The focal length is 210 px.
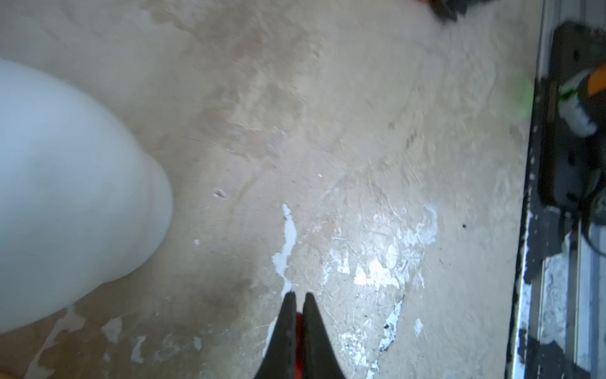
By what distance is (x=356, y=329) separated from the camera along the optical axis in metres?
0.158

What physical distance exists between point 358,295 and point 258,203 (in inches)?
4.04

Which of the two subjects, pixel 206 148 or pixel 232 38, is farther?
pixel 232 38

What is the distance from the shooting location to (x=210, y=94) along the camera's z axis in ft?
0.622

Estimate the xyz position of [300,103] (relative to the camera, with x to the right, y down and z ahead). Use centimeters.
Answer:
(0.0, -7.1, 19.5)

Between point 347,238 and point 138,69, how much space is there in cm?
22.9

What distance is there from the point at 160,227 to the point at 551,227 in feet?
1.067

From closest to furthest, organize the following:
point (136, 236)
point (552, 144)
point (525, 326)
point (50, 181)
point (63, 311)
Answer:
point (50, 181) → point (136, 236) → point (63, 311) → point (525, 326) → point (552, 144)

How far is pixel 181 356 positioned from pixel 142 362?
26 millimetres

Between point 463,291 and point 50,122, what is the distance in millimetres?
264

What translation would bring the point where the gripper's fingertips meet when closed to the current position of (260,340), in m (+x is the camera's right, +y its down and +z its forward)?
(-0.029, 0.053, 0.057)

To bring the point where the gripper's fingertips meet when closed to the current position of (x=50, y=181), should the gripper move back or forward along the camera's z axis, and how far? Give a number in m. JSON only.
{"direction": "back", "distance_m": 0.017}

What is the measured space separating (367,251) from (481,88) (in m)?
0.197

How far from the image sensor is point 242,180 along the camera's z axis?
0.176 metres

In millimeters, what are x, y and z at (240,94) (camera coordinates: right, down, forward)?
(-55, -77, 192)

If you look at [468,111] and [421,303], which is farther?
[468,111]

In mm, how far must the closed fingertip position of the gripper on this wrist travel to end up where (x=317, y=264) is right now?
72

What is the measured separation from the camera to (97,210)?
0.094 m

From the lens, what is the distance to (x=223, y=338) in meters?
0.150

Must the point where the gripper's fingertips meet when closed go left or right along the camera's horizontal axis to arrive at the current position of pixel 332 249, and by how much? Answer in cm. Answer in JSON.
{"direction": "right", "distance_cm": 2.5}

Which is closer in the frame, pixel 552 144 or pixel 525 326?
pixel 525 326

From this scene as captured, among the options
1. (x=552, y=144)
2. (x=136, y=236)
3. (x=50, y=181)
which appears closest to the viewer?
(x=50, y=181)

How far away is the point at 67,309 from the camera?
147 millimetres

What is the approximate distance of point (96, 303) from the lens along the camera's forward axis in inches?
5.86

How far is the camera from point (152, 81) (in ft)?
0.617

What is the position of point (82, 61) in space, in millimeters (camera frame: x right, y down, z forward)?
(-193, -103, 187)

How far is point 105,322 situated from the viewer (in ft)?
0.482
